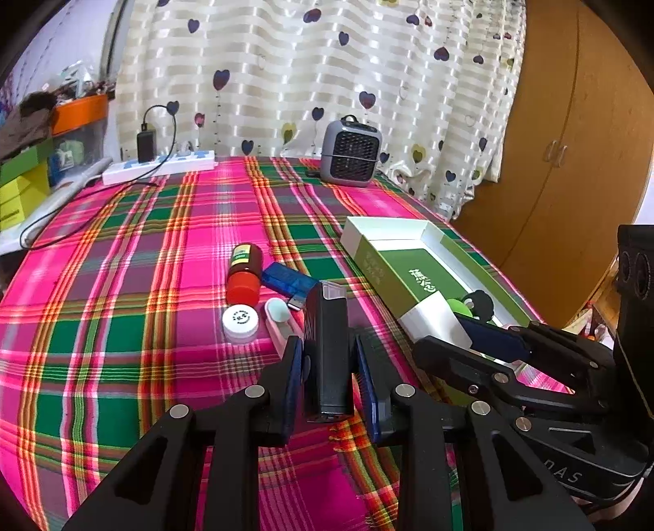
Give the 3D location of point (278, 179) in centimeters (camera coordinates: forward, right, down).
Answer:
(45.2, -9.1, -19.0)

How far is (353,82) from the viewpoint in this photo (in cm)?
61.6

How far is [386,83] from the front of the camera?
0.62m

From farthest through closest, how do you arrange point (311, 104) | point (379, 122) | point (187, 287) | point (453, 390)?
1. point (379, 122)
2. point (311, 104)
3. point (187, 287)
4. point (453, 390)

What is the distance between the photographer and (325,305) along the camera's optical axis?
117mm

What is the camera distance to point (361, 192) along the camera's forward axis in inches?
18.93

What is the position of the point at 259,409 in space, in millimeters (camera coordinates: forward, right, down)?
(71, -22, 43)

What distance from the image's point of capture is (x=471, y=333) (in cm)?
13.1

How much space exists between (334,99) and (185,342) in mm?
756

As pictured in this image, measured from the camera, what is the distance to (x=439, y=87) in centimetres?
63.0

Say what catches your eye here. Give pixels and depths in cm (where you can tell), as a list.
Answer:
- blue flat stick [288,282]: 21.9 cm
- grey mini heater [352,153]: 44.3 cm
- white round lid [240,323]: 17.1 cm
- wooden wardrobe [572,163]
- white power strip [182,164]: 40.4 cm
- clear cap [334,291]

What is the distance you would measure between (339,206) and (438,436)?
385 mm

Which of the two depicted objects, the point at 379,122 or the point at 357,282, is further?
the point at 379,122

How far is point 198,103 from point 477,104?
0.98m

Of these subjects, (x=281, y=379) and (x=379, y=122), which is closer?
(x=281, y=379)

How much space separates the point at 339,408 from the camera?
0.299 feet

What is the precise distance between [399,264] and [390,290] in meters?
0.08

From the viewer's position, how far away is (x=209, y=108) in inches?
21.11
